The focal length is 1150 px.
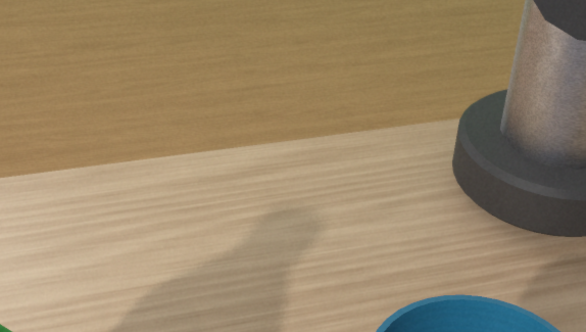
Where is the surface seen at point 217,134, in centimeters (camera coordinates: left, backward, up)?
(12.4, -191.0, 5.2)

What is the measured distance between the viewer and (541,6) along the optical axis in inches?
24.70

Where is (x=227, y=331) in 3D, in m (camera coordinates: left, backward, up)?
(0.035, -0.617, -0.089)

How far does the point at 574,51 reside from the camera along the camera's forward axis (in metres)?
0.658

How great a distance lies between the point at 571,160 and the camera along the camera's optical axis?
0.699m

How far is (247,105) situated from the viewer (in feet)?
6.523

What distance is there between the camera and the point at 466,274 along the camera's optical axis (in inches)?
26.31

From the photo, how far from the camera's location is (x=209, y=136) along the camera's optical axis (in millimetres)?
1903

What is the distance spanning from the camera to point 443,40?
2227 millimetres

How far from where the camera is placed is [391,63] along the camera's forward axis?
213.9cm

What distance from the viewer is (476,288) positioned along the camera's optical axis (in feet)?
2.160

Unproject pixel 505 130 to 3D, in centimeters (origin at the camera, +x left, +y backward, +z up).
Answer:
(-13.4, -72.3, 2.3)
